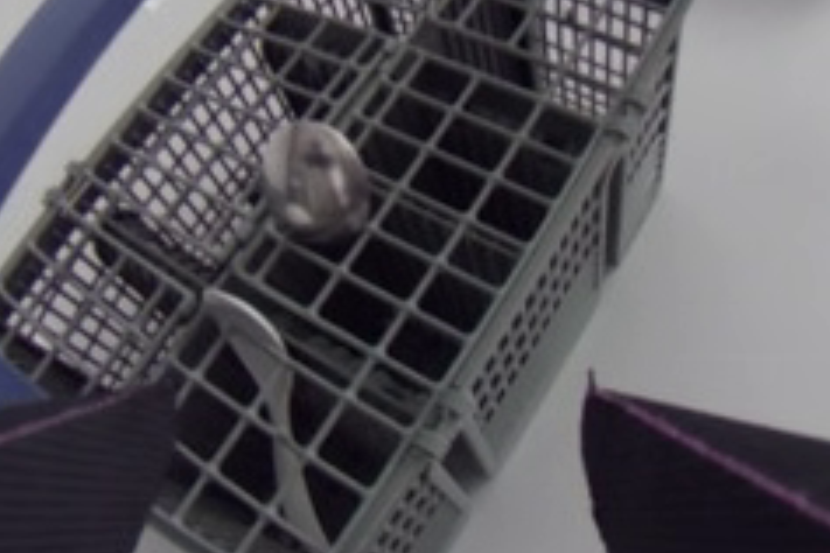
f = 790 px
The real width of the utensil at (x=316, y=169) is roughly 1 inch.
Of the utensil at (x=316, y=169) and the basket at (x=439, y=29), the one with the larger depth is the basket.
